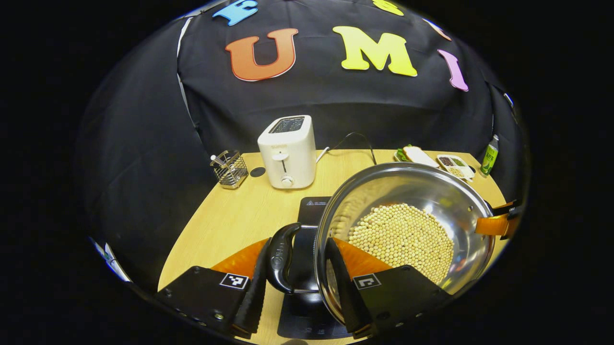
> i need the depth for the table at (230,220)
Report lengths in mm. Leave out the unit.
313
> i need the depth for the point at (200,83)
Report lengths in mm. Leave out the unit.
417
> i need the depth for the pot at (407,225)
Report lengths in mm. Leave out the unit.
184
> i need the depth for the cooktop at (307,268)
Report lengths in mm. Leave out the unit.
178
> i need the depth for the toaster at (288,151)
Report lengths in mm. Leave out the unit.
322
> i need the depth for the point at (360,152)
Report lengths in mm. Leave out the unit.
531
